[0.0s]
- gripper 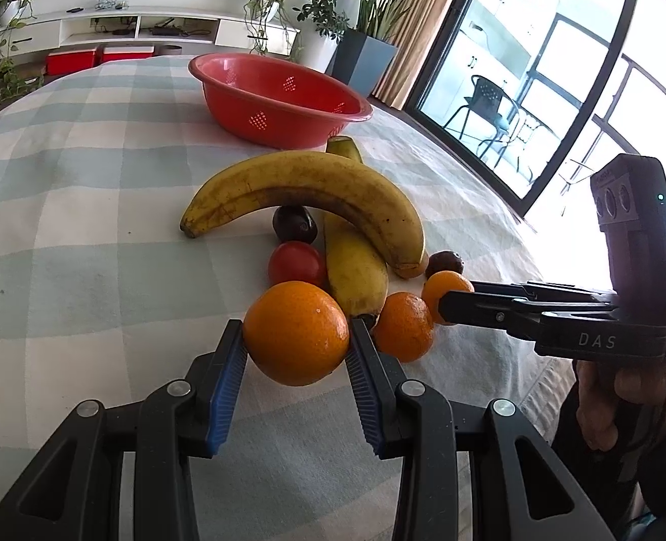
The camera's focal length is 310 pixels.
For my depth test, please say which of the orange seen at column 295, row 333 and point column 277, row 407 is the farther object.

point column 277, row 407

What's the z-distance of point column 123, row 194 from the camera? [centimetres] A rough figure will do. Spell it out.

seventeen centimetres

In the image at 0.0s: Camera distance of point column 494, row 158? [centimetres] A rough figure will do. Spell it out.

two hundred thirty-six centimetres

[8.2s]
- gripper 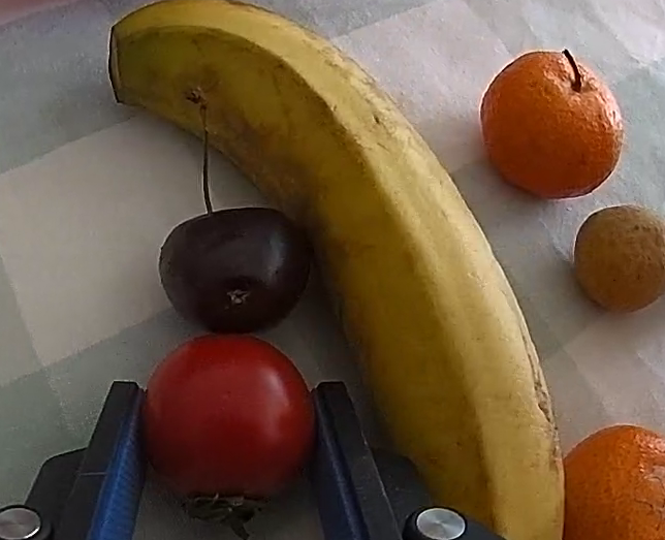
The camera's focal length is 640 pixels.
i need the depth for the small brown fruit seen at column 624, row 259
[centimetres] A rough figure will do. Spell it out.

fourteen centimetres

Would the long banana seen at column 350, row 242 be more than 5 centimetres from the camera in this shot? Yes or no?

yes

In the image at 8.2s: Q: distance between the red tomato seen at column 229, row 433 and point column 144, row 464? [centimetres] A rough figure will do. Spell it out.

two centimetres

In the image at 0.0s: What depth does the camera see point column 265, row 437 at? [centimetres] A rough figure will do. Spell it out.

twelve centimetres

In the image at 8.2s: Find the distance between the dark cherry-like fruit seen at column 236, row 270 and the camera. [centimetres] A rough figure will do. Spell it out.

twelve centimetres

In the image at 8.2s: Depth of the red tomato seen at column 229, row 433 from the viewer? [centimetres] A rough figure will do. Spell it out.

ten centimetres

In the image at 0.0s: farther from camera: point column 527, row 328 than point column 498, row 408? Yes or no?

yes

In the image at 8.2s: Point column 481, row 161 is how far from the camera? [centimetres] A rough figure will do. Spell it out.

seventeen centimetres

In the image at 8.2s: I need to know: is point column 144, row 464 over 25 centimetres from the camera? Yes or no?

no

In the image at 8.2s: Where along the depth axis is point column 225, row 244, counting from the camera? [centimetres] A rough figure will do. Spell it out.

twelve centimetres

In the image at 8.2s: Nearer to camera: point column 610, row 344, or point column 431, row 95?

point column 610, row 344

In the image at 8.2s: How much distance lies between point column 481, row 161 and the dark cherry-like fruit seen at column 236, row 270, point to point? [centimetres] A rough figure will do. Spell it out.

eight centimetres

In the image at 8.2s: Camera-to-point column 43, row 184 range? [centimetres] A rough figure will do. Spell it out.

fifteen centimetres

